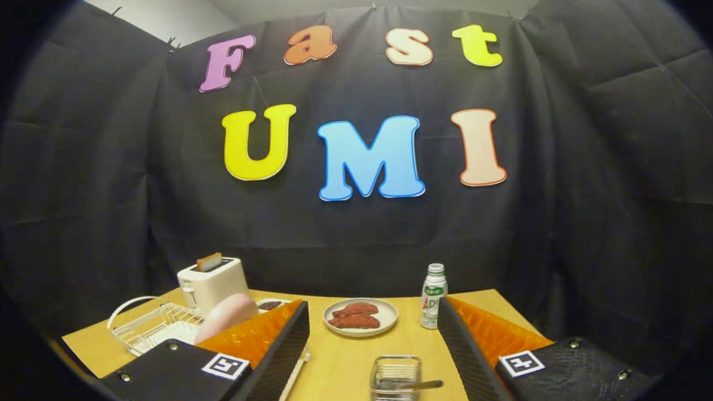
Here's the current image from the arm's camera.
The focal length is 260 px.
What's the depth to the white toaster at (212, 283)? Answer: roughly 58.1 cm
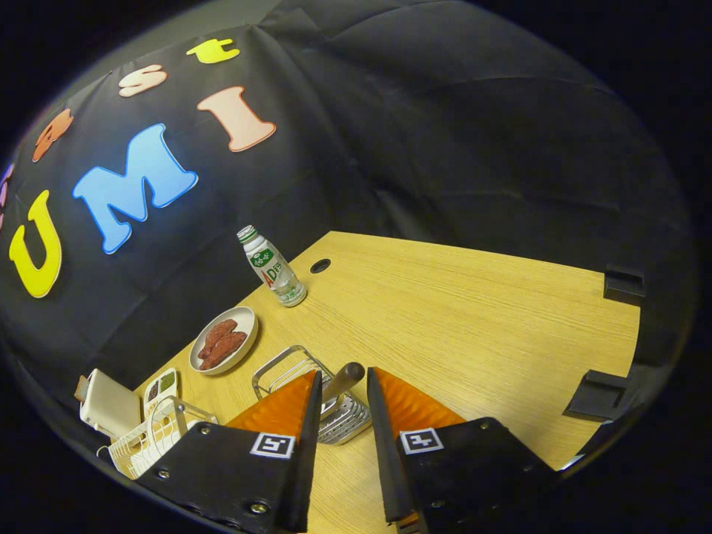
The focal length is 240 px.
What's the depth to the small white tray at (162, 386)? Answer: roughly 36.7 cm
